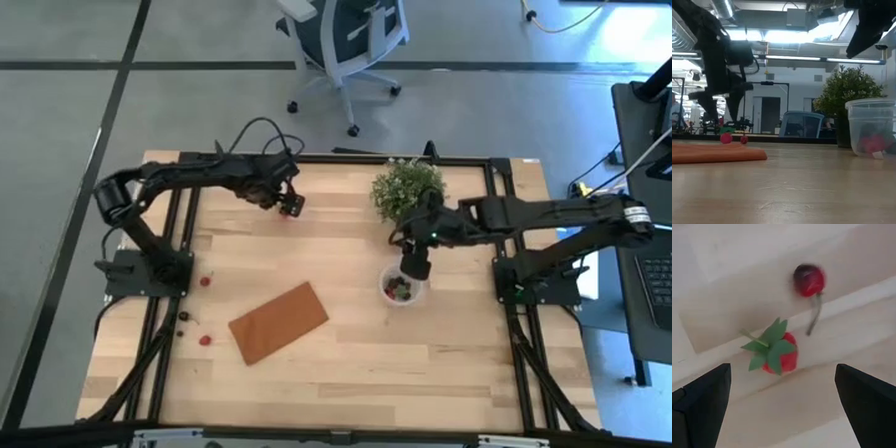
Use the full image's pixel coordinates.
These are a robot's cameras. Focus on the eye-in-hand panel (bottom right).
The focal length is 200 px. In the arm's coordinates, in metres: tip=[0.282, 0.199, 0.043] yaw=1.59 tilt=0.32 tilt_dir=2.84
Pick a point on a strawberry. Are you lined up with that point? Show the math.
Strawberry: pixel (776, 351)
Where the gripper would land: (771, 365)
Gap right in the image ≈ 0.004 m
Gap up in the image ≈ 0.010 m
Image right, in the arm's axes = (cos(yaw), sin(yaw)) = (cos(1.59), sin(1.59)) = (-0.019, 1.000)
Image up, in the arm's axes = (-sin(yaw), cos(yaw)) = (-1.000, -0.019)
Move = gap right · image right + gap up · image up = 0.004 · (-0.019, 1.000) + 0.010 · (-1.000, -0.019) = (-0.010, 0.004) m
Goal = tip + move = (0.282, 0.199) + (-0.010, 0.004) = (0.272, 0.203) m
Distance to move = √((-0.010)² + 0.004²) = 0.011 m
Lined up (within 0.02 m)? 0.011 < 0.02, so yes
